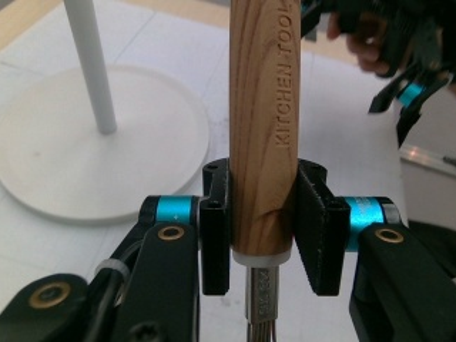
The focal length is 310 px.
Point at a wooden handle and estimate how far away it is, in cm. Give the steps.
Pixel: (264, 19)
Endpoints: (231, 128), (297, 128)
Apparent size = 297 - 231 = 66 px
True size ≈ 1.7 cm
Depth = focal length × true size / apparent size = 310 × 1.7 / 66 = 8.0 cm
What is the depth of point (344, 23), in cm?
26.5
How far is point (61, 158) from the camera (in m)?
0.287
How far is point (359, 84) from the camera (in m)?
0.447
